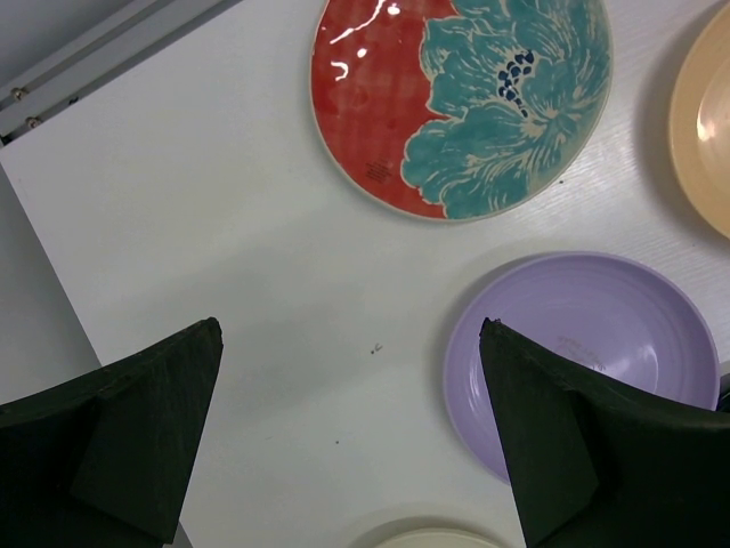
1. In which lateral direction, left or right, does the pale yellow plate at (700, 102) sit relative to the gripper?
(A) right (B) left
A
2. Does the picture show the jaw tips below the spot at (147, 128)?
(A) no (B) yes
B
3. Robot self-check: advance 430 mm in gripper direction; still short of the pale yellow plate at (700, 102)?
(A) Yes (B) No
B
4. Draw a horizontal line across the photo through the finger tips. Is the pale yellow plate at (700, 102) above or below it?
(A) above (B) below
A
